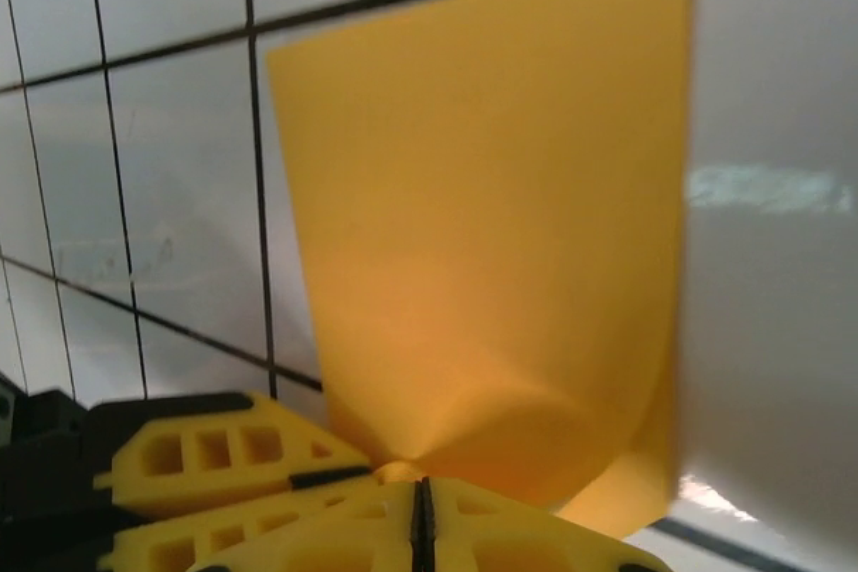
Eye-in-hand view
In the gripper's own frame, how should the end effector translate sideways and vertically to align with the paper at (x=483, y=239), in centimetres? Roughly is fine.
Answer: right by 1 / up by 3
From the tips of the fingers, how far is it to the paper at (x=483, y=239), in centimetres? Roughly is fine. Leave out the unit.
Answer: 6
